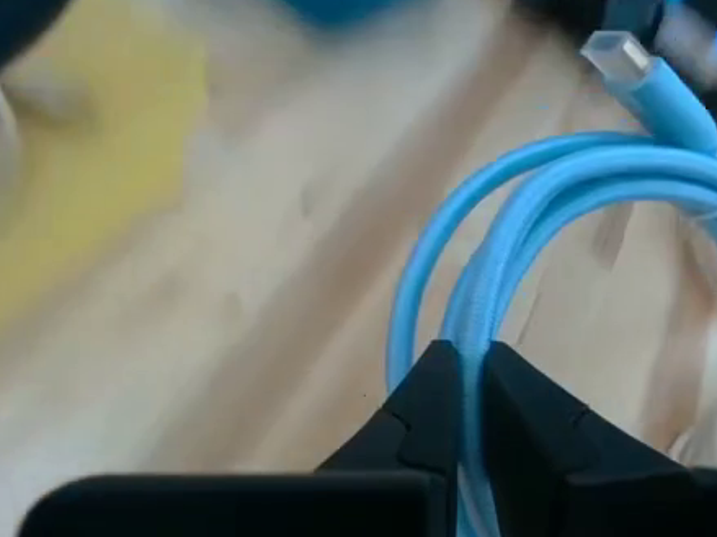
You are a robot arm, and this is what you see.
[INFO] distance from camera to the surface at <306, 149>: 31.6 centimetres
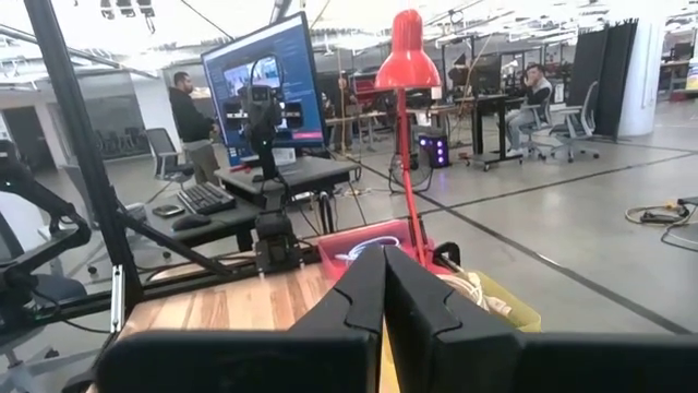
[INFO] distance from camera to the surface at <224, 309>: 79.1 centimetres
